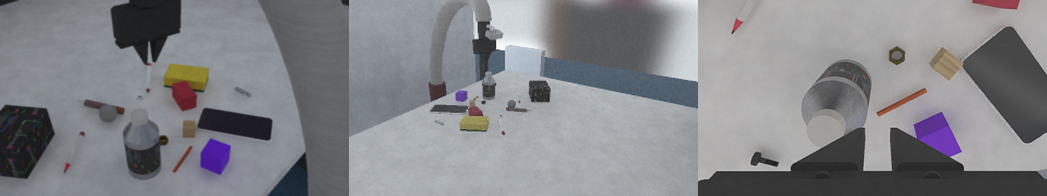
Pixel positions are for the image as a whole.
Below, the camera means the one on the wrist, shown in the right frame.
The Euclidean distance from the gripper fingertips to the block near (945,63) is 18.8 cm.
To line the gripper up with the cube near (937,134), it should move 7.2 cm right and 8.5 cm down.
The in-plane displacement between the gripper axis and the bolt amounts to 16.3 cm left and 14.4 cm down.
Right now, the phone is 25.7 cm from the gripper tips.
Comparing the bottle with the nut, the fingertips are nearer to the bottle.
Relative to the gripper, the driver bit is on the right.
